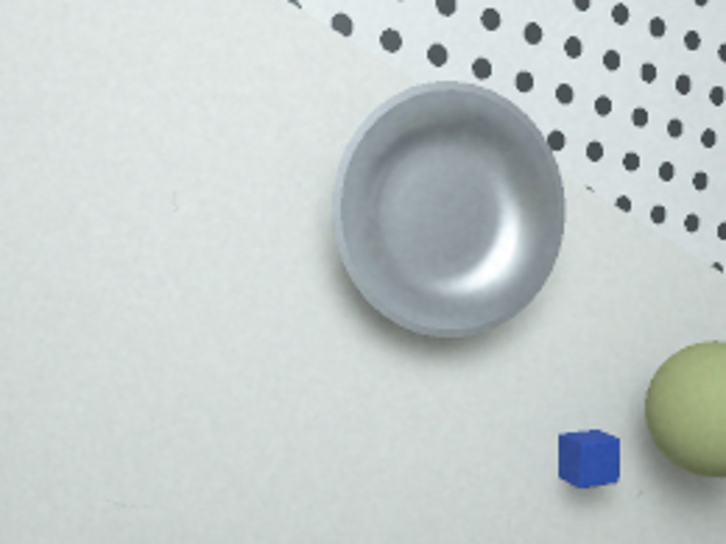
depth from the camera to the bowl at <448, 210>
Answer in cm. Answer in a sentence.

The range from the camera to the bowl at <448, 210> is 31.8 centimetres.

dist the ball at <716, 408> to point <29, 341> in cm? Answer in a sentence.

The distance separating the ball at <716, 408> and point <29, 341> is roughly 24.3 centimetres.

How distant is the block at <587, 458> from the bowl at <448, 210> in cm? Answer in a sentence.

The segment joining the bowl at <448, 210> and the block at <587, 458> has a length of 11.4 centimetres.

